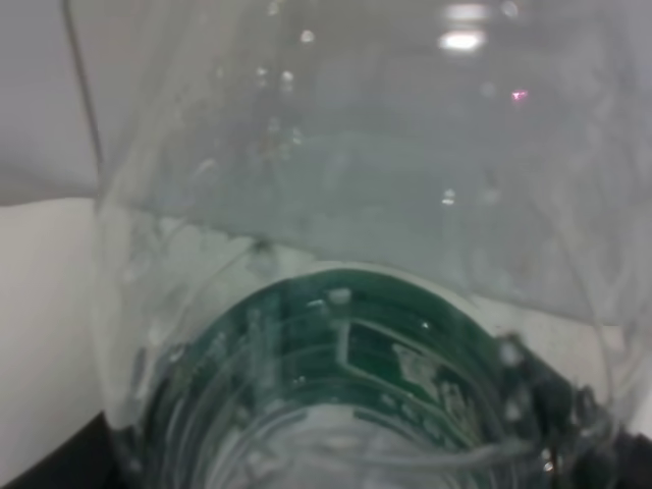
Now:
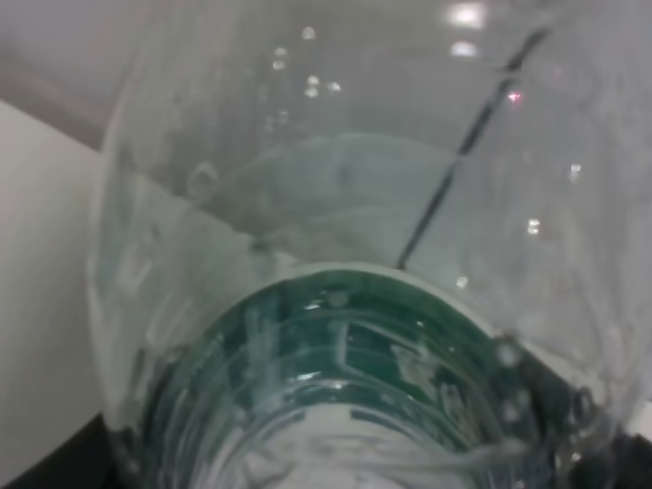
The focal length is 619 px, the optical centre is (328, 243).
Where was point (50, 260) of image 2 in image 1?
out of view
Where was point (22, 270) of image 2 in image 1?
out of view
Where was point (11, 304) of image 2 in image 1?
out of view
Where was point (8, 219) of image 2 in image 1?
out of view
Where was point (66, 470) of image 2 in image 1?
on the gripper
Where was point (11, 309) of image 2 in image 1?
out of view
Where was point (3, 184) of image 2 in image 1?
out of view
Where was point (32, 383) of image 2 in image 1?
out of view
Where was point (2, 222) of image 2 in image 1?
out of view
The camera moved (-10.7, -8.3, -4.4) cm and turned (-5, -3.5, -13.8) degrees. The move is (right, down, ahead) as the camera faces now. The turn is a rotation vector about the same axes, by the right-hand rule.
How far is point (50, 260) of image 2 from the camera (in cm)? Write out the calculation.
In image 1: out of view, so can't triangulate
Estimated depth ≈ 24.6 cm
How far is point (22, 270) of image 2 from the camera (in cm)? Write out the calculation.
In image 1: out of view, so can't triangulate
Estimated depth ≈ 24.1 cm
